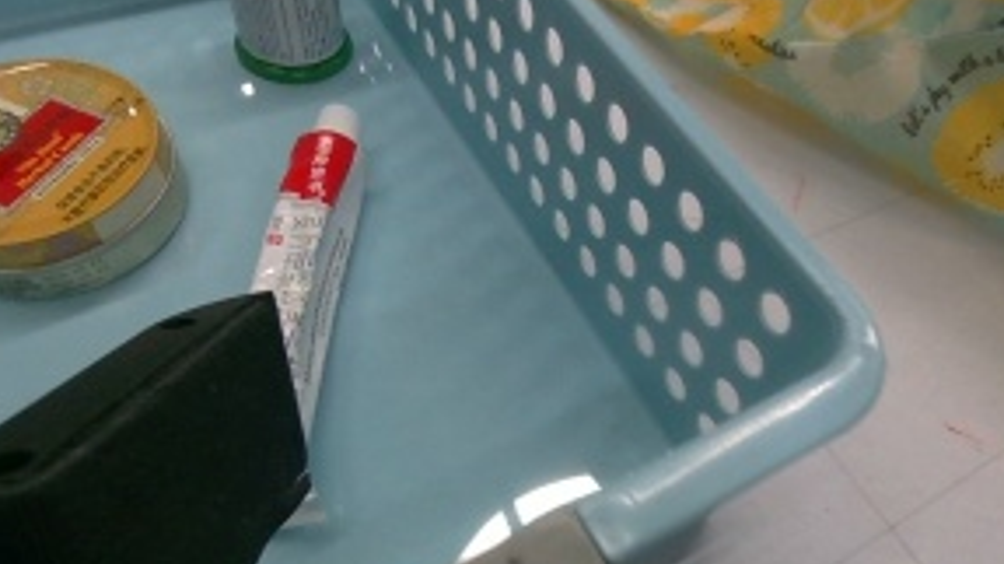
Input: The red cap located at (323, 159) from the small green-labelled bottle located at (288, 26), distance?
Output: 2.5 in
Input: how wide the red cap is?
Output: 0.6 in
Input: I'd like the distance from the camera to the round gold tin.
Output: 7.8 in
